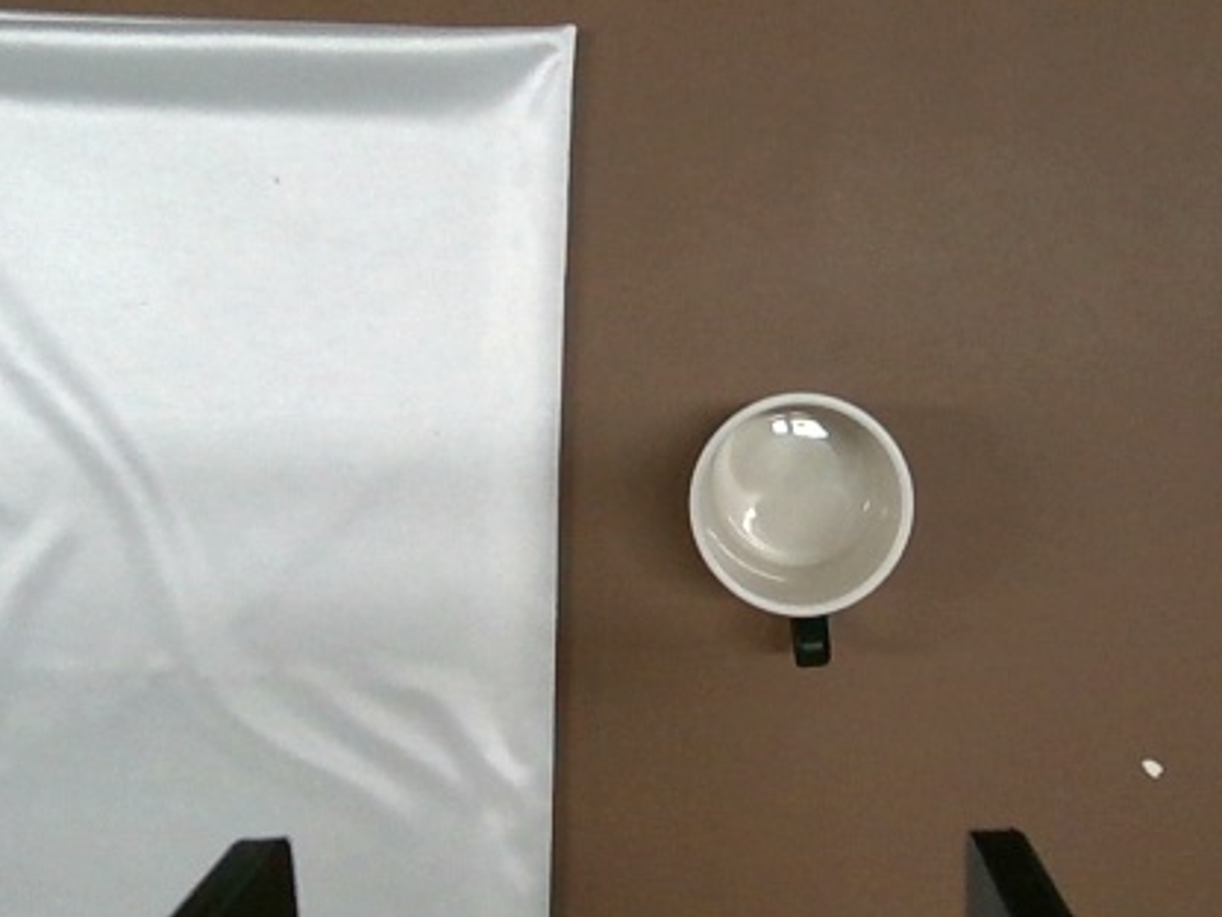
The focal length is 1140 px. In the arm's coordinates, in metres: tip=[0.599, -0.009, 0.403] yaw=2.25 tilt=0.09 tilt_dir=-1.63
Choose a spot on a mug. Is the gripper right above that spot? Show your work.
Mug: at (800, 504)
Where the gripper would land: (734, 510)
Offset right in the image ≈ 0.034 m
Offset up in the image ≈ 0.002 m
Image right, in the arm's axes = (cos(yaw), sin(yaw)) = (cos(2.25), sin(2.25)) = (-0.628, 0.778)
Image up, in the arm's axes = (-sin(yaw), cos(yaw)) = (-0.778, -0.628)
Move = offset right * image right + offset up * image up = 0.034 * (-0.628, 0.778) + 0.002 * (-0.778, -0.628) = (-0.023, 0.025) m
Goal = tip + move = (0.599, -0.009) + (-0.023, 0.025) = (0.576, 0.016) m
Length of the move = sqrt((-0.023)^2 + 0.025^2) = 0.034 m
Lined up (within 0.02 m)? 0.034 >= 0.02, so no
